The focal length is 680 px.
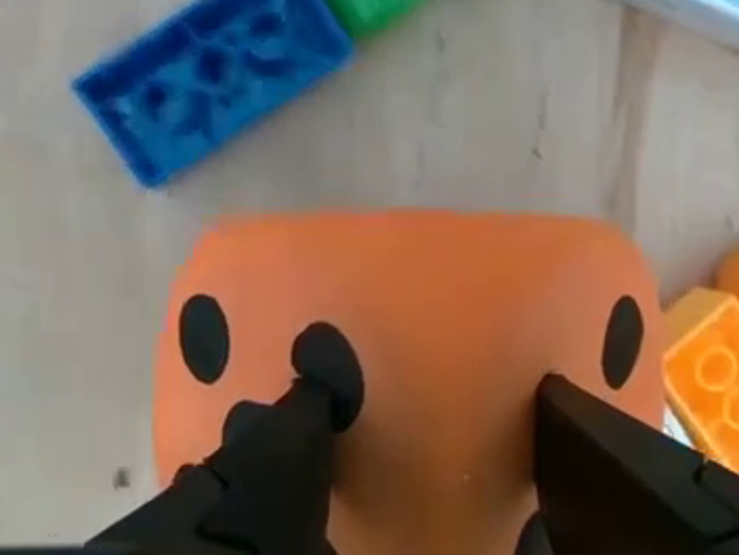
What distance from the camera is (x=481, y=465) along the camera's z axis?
93 millimetres

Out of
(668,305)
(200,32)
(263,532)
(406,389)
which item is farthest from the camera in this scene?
(668,305)

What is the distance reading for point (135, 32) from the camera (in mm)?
187

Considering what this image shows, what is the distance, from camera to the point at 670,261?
21.6cm

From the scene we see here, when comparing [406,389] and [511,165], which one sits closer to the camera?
[406,389]

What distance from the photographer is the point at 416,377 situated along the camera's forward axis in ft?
0.309

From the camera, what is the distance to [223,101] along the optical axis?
173mm

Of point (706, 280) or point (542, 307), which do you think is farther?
point (706, 280)

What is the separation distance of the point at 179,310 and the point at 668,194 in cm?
15.9

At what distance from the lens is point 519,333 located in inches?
3.94

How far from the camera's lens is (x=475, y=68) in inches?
7.89

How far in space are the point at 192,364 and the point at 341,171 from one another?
93mm

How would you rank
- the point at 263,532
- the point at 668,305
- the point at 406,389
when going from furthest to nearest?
the point at 668,305 > the point at 406,389 > the point at 263,532

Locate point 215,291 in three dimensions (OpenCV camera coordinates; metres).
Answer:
(-0.027, 0.002, 0.118)

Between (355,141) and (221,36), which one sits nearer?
(221,36)

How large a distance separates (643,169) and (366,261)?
0.463 feet

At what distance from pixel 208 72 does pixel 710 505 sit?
150 mm

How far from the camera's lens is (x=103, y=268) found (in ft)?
0.634

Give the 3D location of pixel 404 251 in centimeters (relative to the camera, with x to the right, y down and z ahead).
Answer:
(0.5, -0.4, 10.4)

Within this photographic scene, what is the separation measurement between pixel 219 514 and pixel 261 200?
0.466 ft

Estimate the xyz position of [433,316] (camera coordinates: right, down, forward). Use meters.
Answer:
(0.009, 0.006, 0.097)

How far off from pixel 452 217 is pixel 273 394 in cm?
4.0

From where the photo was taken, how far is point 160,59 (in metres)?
0.170
